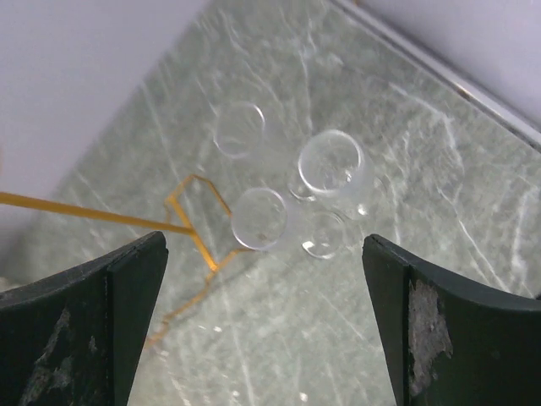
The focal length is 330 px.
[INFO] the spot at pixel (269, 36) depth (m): 0.57
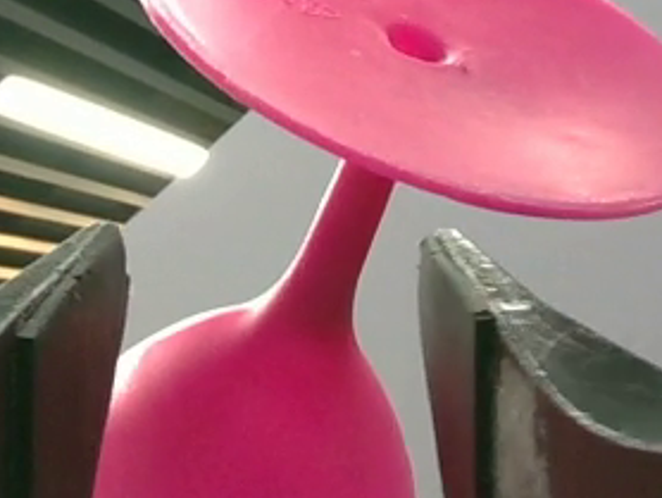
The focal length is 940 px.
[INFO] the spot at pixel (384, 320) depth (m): 0.67
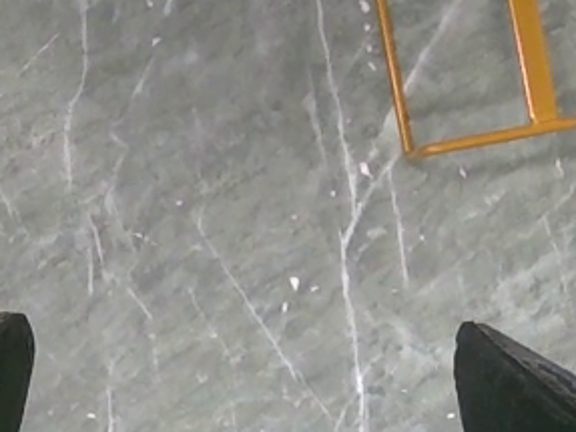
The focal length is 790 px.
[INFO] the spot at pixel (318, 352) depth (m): 0.40
